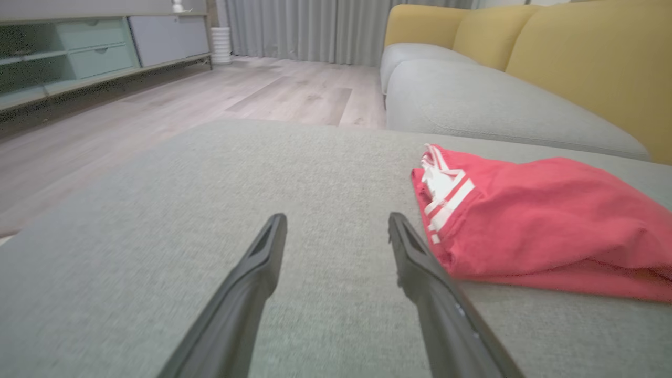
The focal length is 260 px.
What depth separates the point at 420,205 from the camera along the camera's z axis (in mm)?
228

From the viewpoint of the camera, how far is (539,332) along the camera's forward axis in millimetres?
149

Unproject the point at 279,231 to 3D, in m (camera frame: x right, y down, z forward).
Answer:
(-0.021, 0.012, 0.097)

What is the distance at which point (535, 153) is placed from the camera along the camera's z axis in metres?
0.363

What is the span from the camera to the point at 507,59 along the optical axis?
1.376m

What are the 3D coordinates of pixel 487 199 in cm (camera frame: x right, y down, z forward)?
(10.2, -0.1, 17.0)

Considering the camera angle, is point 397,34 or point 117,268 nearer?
point 117,268

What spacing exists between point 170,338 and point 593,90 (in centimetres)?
119.2

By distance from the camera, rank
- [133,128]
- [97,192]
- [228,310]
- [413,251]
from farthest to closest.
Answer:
1. [133,128]
2. [97,192]
3. [413,251]
4. [228,310]

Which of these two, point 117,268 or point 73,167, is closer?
point 117,268

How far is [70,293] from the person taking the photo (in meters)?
0.158

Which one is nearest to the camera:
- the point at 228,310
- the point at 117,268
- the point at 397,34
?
the point at 228,310

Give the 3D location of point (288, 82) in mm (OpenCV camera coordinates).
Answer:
(-420, -1052, 2267)

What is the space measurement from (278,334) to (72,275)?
0.502 ft

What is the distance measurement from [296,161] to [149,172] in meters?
0.159

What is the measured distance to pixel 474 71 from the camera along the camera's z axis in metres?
1.036

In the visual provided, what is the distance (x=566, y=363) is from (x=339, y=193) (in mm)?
193

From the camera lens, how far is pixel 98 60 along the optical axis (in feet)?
4.738

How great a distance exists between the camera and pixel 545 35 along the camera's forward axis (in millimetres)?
1058

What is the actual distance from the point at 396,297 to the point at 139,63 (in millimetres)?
2310

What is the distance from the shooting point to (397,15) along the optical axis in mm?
2303

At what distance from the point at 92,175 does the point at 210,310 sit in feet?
4.010

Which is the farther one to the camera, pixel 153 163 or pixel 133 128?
pixel 133 128
